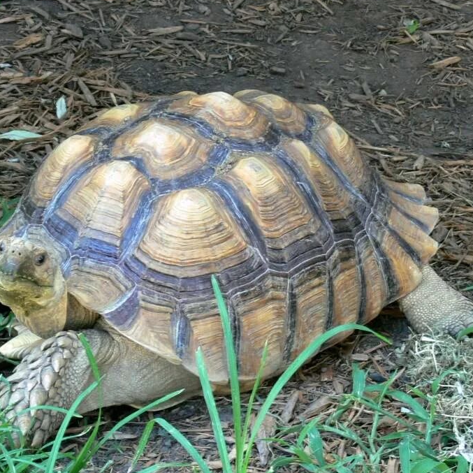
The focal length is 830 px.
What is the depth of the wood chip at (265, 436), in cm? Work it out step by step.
Edge pixels: (271, 415), (260, 463)
Physical size ≈ 18.6 cm
Apparent size = √((271 - 260)² + (463 - 415)²) = 49 px
Depth = focal length × physical size / apparent size = 830 × 18.6 / 49 = 315.1 cm
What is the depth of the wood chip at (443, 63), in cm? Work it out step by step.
Edge pixels: (431, 68), (460, 57)
Physical size ≈ 21.6 cm
Apparent size = √((460 - 431)² + (68 - 57)²) = 31 px
Depth = focal length × physical size / apparent size = 830 × 21.6 / 31 = 578.3 cm
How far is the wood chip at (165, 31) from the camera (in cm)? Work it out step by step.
Edge pixels: (148, 32), (183, 28)
Physical size ≈ 25.3 cm
Apparent size = √((183 - 148)² + (32 - 28)²) = 35 px
Depth = focal length × physical size / apparent size = 830 × 25.3 / 35 = 600.0 cm
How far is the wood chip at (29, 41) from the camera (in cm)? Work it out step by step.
Edge pixels: (14, 46), (43, 35)
Physical size ≈ 21.1 cm
Apparent size = √((43 - 14)² + (46 - 35)²) = 31 px
Depth = focal length × physical size / apparent size = 830 × 21.1 / 31 = 564.9 cm
